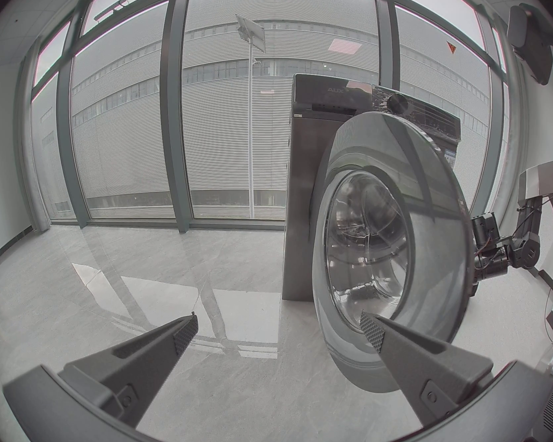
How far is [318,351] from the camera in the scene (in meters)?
0.522

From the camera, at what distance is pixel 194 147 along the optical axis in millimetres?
1156

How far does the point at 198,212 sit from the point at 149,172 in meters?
0.540

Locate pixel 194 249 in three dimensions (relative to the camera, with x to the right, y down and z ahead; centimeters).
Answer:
(-55.4, 19.1, 109.2)

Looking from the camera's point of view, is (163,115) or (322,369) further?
(163,115)

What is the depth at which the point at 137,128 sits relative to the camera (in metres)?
1.031

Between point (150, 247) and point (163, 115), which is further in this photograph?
point (150, 247)

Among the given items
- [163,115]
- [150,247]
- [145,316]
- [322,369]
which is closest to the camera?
[322,369]

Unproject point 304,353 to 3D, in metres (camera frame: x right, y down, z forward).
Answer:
(0.102, 0.476, 0.517)

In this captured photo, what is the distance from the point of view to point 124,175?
1.197 m

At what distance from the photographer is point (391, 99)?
1.209ft

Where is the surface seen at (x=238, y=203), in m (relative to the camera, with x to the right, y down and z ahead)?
(-0.297, -0.139, 1.346)

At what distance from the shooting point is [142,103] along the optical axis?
952 millimetres

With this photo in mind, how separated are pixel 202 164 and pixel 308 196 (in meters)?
1.017

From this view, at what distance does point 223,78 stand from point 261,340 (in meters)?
1.501

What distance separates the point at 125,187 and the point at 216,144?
98.0 centimetres

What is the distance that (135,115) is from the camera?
0.984m

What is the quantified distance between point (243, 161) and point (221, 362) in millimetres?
1177

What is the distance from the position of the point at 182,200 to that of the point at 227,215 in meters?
0.377

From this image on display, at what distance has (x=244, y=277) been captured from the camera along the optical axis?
2.872 feet

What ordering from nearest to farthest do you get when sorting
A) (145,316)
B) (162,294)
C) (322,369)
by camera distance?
1. (322,369)
2. (145,316)
3. (162,294)

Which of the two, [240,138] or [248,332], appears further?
[240,138]

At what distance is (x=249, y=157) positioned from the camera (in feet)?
3.902
